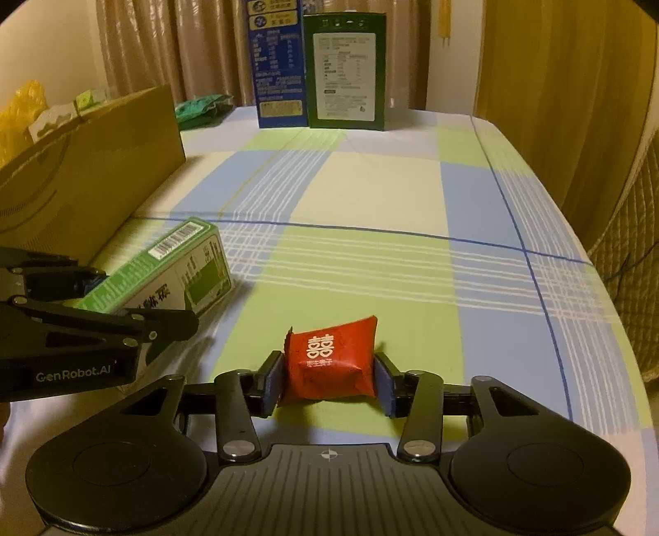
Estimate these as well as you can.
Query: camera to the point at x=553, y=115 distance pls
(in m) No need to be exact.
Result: About 0.47 m.
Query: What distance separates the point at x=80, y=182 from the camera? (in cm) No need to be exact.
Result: 22 cm or so.
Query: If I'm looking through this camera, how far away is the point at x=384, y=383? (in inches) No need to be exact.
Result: Close to 4 in.
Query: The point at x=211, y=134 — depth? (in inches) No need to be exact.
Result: The point at x=211, y=134 sits about 20 in away.
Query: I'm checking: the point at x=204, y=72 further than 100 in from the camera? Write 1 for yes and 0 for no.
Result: 0
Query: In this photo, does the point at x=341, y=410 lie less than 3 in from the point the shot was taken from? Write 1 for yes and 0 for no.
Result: 0
